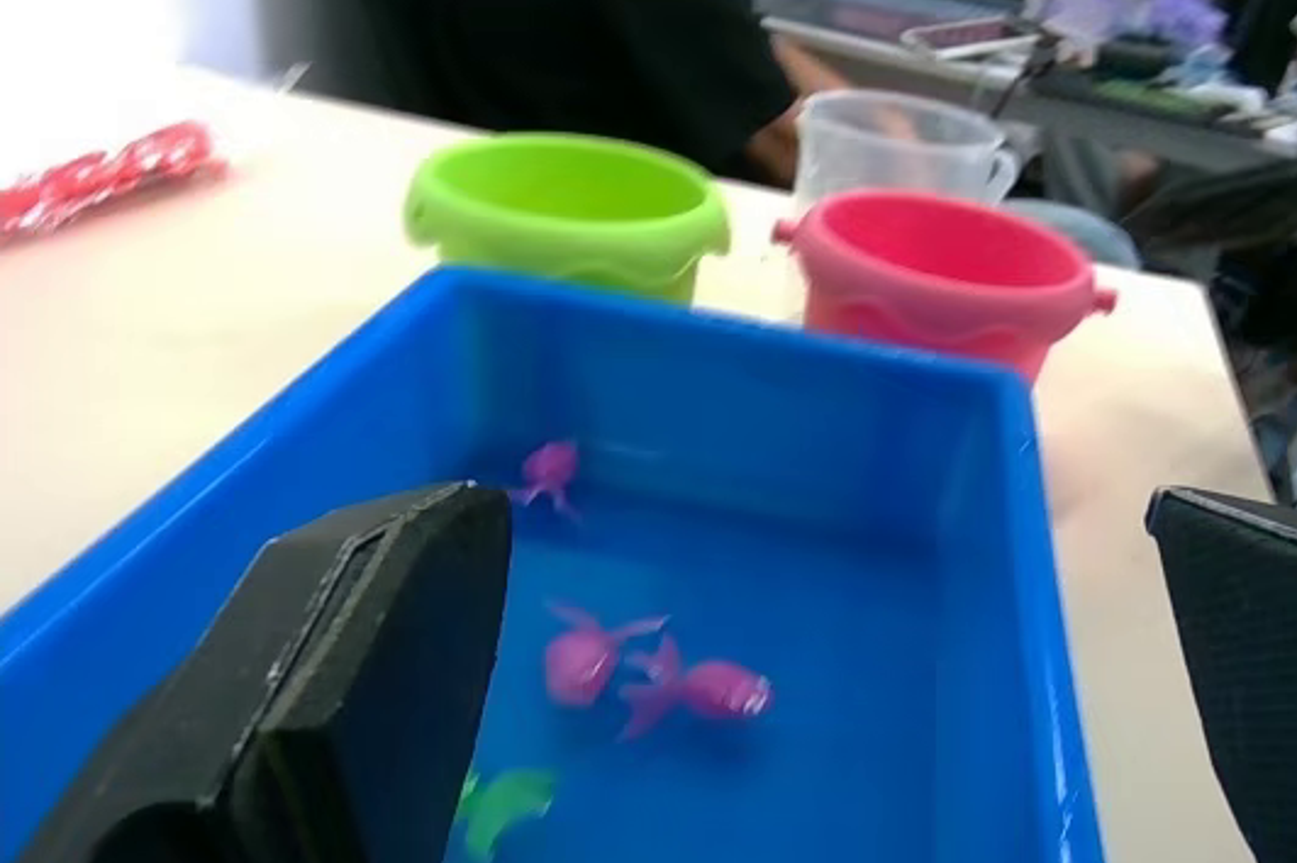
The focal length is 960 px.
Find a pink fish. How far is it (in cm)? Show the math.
Pixel: (722, 691)
Endpoints: (619, 692), (746, 670)
Size in the image = √((746 - 619)² + (692 - 670)²) = 129 px
Actual size ≈ 3.5 cm
Distance from the camera = focal length × actual size / size in the image = 960 × 3.5 / 129 = 26.0 cm
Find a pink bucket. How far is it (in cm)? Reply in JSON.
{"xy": [956, 305], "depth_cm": 33.4}
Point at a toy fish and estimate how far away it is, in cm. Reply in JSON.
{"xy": [549, 469], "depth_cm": 32.9}
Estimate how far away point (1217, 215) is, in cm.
43.5
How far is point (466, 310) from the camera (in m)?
0.315
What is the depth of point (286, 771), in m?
0.057
